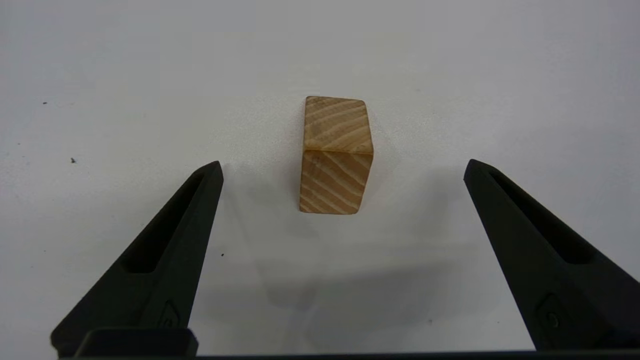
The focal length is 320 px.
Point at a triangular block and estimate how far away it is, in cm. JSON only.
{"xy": [335, 155], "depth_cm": 11.1}
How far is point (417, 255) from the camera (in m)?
0.139
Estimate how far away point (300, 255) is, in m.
0.135
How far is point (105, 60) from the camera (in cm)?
12.8
